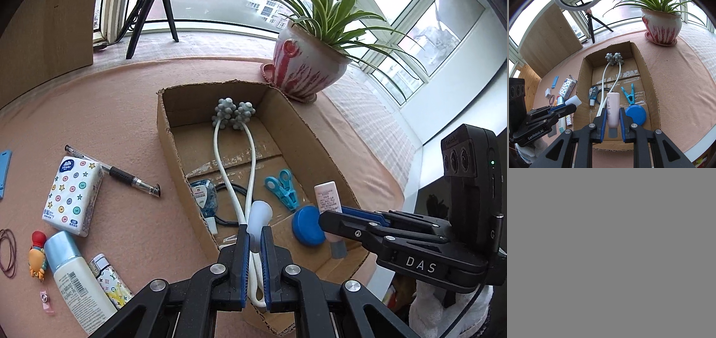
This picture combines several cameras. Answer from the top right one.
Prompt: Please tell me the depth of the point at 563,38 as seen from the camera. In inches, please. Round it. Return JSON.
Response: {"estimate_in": 14}

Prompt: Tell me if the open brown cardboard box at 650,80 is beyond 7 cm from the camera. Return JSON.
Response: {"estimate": true}

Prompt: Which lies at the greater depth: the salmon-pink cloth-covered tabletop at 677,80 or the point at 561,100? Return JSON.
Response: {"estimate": "point at 561,100"}

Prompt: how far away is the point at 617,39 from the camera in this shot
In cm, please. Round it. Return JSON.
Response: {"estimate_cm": 34}

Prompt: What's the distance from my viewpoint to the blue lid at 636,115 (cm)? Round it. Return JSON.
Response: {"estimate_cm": 16}

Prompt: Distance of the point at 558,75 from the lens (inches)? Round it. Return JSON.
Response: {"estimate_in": 16}

